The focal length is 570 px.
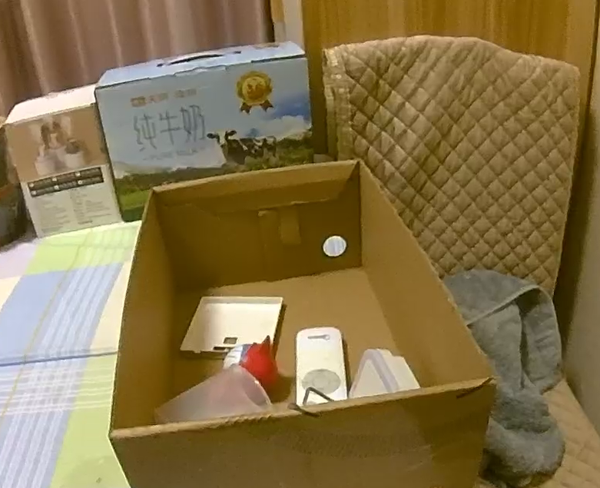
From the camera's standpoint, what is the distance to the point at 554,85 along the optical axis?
33.36 inches

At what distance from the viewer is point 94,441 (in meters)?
0.446

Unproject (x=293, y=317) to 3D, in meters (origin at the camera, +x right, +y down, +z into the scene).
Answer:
(-0.006, 0.073, 0.570)

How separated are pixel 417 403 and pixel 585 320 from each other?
866 mm

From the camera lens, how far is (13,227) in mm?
776

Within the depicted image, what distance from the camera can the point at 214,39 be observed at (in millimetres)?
1649

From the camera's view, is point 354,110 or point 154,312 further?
point 354,110

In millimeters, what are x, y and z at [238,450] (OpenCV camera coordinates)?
(-33, 109, 291)

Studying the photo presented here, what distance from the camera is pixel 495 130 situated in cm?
87.9

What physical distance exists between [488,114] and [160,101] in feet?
1.616

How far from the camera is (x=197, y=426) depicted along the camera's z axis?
0.921 feet

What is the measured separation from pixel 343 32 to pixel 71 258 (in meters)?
0.518

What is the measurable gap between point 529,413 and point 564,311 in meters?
0.385

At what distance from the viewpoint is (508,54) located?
0.840 meters

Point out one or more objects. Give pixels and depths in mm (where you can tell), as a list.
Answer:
- open cardboard box (286, 477): 306 mm
- quilted chair (462, 154): 894 mm
- grey towel (516, 370): 827 mm
- clear plastic cup (220, 396)
- flat white card box (232, 325): 560 mm
- white square container (386, 373): 402 mm

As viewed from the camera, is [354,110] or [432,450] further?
[354,110]

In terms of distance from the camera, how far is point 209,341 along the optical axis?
54.2cm

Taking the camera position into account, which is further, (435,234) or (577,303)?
(577,303)
